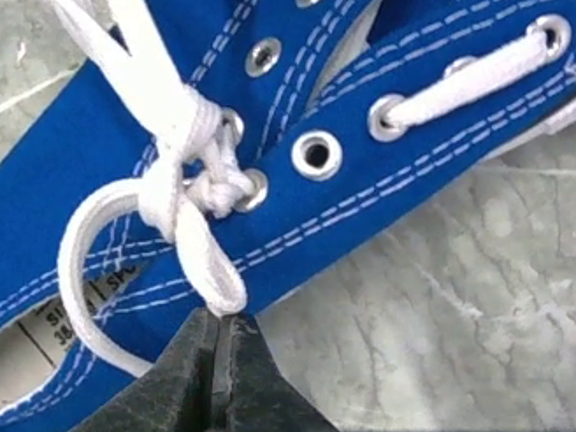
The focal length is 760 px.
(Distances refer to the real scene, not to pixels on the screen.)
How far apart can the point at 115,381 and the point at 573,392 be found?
0.388ft

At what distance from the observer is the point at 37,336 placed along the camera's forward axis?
0.613 ft

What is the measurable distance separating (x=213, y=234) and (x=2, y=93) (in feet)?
0.378

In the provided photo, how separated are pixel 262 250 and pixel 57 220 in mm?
57

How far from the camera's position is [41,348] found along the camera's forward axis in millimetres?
187

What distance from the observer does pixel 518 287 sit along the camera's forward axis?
0.200 meters

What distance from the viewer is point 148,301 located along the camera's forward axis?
155mm

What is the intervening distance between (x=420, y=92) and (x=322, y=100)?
0.062 feet

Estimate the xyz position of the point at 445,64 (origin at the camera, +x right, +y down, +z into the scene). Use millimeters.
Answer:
(30, -29, 147)

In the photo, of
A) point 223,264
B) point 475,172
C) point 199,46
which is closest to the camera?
point 223,264

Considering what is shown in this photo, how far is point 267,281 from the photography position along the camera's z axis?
0.156m

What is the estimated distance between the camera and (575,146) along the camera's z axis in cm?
19.2

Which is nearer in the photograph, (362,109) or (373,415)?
(362,109)

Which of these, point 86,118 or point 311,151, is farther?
point 86,118

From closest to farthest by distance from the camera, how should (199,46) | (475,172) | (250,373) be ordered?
(250,373) → (199,46) → (475,172)

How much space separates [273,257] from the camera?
0.501 feet

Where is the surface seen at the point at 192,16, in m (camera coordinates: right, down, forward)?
(-0.022, -0.045, 0.172)

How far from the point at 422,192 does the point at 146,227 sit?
0.058 meters

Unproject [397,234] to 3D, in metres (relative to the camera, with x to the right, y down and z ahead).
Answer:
(0.029, 0.005, 0.205)

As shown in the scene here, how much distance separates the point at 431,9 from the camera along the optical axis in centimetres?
15.4

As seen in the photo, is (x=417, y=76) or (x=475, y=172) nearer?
(x=417, y=76)

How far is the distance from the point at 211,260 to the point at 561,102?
0.249ft

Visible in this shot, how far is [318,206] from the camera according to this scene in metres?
0.152
